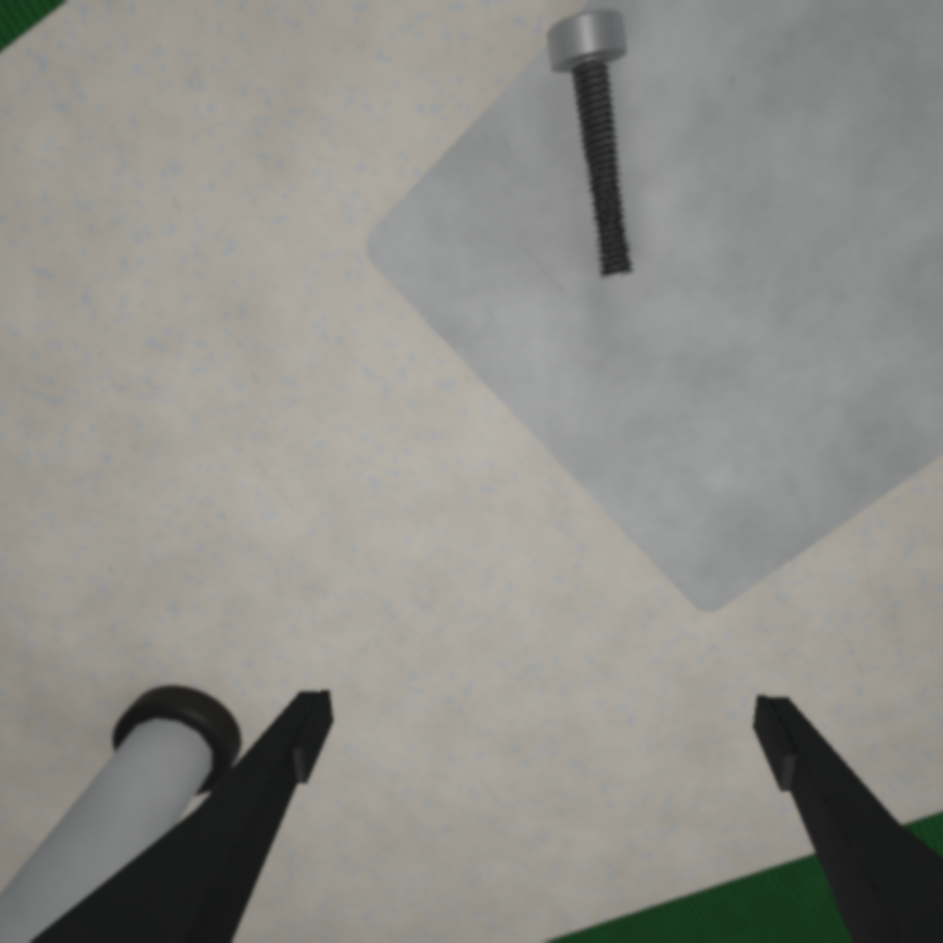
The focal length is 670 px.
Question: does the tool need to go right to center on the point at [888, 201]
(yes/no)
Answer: Yes.

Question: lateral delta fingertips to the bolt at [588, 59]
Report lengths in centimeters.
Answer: Right: 2.1 cm.

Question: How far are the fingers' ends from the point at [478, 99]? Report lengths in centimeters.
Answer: 33.9 cm.

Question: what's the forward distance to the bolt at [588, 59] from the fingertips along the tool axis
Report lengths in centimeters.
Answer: 26.8 cm.

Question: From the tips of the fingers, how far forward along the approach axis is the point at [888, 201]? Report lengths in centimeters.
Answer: 29.6 cm.

